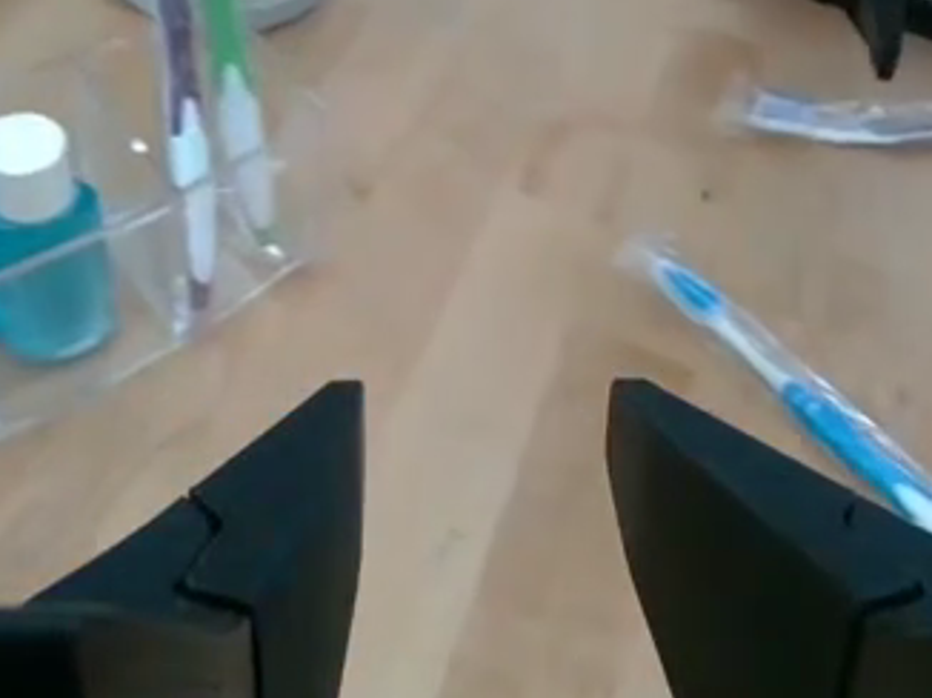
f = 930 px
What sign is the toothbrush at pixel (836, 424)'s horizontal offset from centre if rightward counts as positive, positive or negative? positive
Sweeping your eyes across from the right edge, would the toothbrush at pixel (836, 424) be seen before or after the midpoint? before
